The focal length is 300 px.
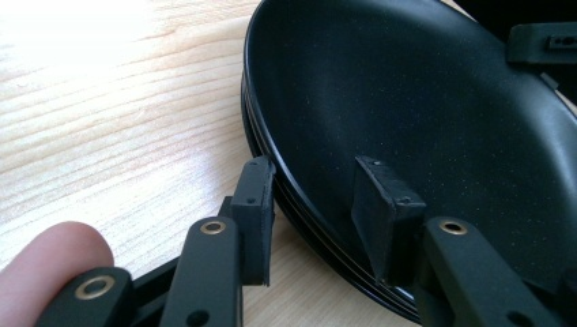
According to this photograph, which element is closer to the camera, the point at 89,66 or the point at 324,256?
the point at 324,256

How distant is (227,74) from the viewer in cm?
17.6

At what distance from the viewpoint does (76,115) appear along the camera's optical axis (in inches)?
5.26

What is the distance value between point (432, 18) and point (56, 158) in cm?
23.7

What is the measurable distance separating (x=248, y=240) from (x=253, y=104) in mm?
47

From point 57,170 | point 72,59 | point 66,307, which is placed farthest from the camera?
point 72,59

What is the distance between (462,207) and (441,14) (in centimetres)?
13.6

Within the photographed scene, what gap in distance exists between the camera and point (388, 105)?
18.1cm

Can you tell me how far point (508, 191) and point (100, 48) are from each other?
9.72 inches

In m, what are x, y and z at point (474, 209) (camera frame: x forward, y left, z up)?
(0.167, -0.106, -0.026)

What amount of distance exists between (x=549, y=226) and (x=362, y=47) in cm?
15.0

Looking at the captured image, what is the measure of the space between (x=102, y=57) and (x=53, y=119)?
0.04 metres

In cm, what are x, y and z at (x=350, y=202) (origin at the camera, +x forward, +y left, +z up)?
(11.9, -2.5, -1.6)

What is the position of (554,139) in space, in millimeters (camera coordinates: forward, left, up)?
(190, -173, 16)

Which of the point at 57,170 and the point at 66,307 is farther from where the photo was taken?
the point at 57,170

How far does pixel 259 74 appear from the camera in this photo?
4.77 inches

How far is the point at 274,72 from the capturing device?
137mm

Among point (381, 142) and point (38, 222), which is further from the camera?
point (381, 142)

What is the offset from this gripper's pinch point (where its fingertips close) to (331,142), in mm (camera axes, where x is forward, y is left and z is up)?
(32, -11, 18)

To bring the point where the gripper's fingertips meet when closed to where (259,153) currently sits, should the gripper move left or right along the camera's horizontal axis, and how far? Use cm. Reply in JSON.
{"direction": "left", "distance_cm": 2.0}

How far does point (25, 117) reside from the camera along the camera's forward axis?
0.412 ft

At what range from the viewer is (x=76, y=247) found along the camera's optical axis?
0.207 feet

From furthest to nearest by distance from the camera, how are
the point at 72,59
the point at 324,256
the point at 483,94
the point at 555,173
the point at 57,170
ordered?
1. the point at 483,94
2. the point at 555,173
3. the point at 72,59
4. the point at 57,170
5. the point at 324,256

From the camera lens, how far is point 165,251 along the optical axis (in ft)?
0.39

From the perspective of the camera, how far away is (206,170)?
142 millimetres

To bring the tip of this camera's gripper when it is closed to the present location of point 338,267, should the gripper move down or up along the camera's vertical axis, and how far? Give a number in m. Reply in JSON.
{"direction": "down", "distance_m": 0.026}

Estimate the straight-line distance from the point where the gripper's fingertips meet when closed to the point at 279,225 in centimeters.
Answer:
3.6
